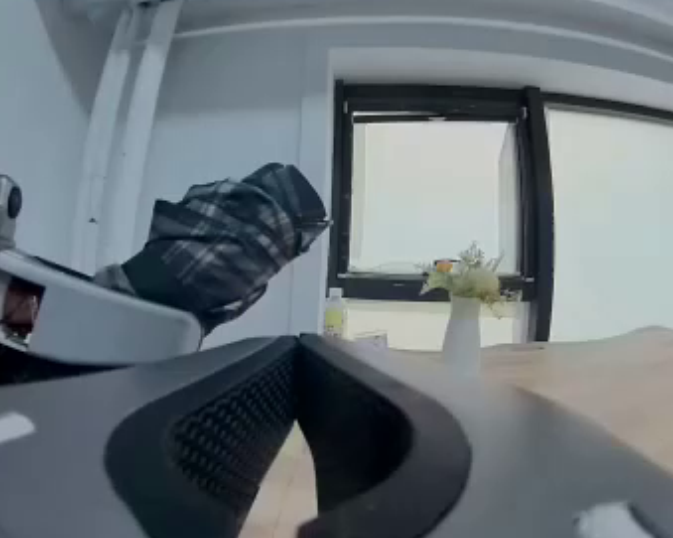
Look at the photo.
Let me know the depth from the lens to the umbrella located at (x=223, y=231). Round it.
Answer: Approximately 17 cm.
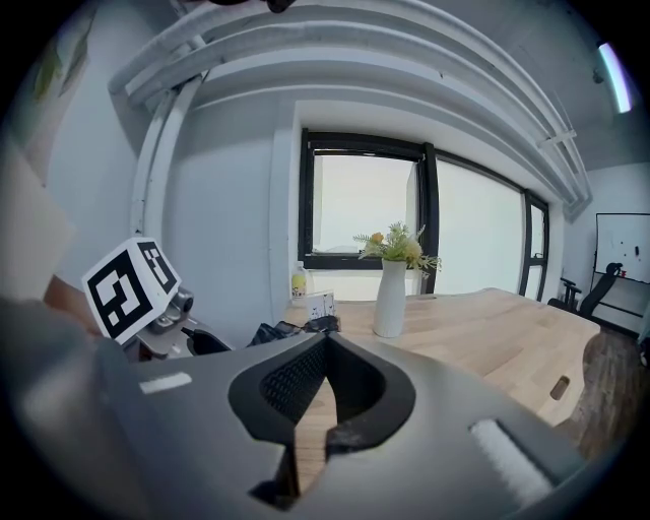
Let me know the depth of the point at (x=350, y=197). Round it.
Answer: Approximately 99 cm.
